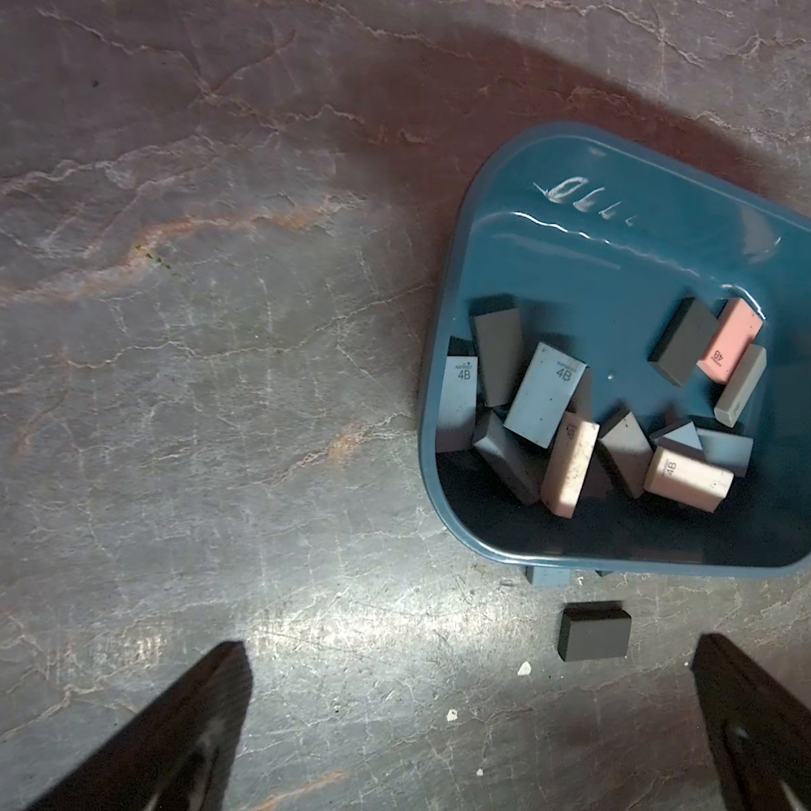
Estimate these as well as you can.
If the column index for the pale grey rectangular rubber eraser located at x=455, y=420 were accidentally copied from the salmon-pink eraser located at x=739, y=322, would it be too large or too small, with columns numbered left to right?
Too large

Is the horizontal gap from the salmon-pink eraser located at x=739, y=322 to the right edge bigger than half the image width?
No

